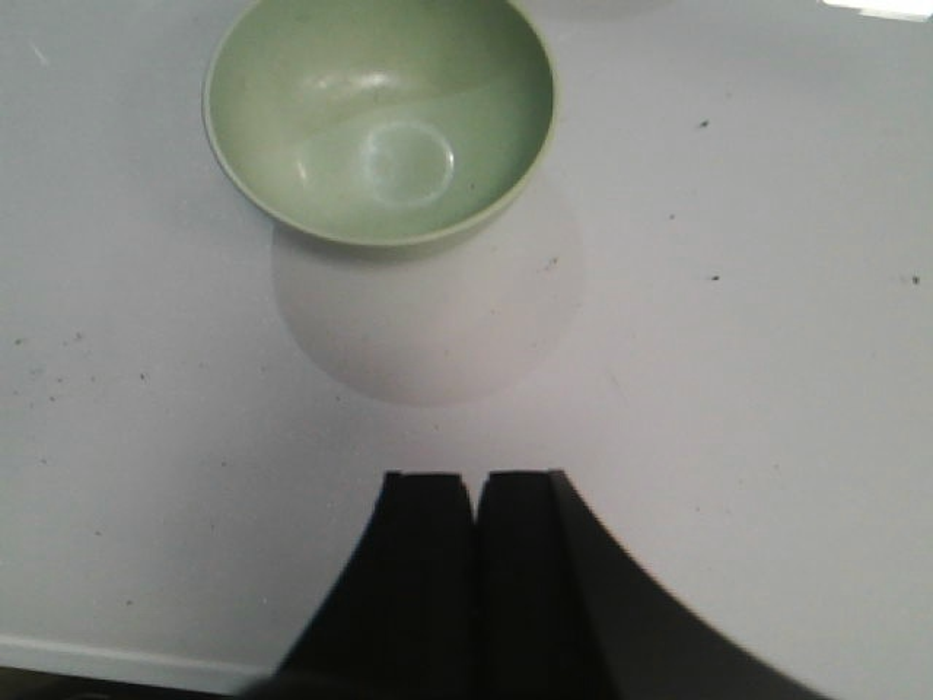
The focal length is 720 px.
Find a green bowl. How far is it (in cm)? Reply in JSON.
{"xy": [376, 123], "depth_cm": 33.9}
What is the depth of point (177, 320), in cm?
30.1
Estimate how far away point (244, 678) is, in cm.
25.4
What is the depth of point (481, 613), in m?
0.086
